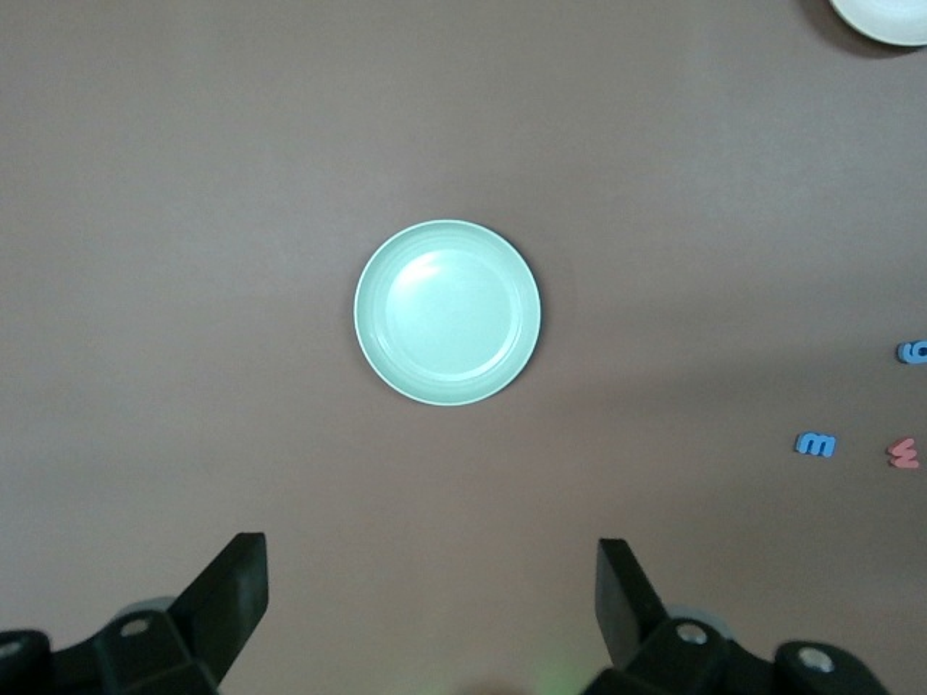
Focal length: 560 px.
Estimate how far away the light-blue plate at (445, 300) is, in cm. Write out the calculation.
Real size: about 19.9 cm
Opposite edges: (355, 312), (540, 312)
Size in the image = 540 - 355 = 185 px
Depth = focal length * real size / size in the image = 560 * 19.9 / 185 = 60.2 cm
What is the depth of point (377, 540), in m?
0.674
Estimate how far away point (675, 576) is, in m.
0.665
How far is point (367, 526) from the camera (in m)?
0.671
